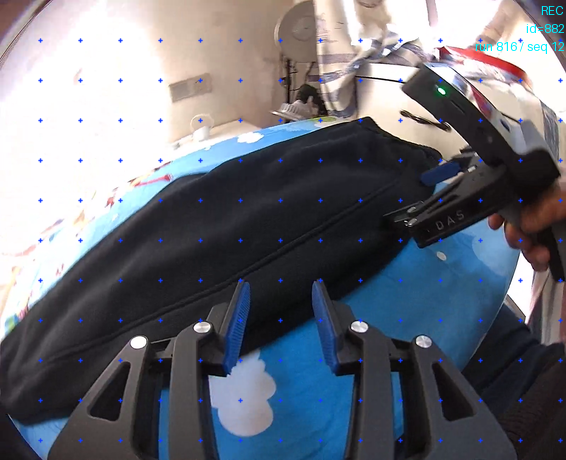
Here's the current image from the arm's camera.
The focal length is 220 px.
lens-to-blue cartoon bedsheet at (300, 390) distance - 4.4 inches
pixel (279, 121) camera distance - 36.5 inches
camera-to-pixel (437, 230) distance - 4.8 inches
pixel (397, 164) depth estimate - 9.6 inches
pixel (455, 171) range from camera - 6.7 inches
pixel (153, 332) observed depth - 5.3 inches
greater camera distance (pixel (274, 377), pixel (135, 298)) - Pixel (135, 298)
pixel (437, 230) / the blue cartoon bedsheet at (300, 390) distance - 5.5 inches
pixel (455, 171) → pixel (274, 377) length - 9.9 inches
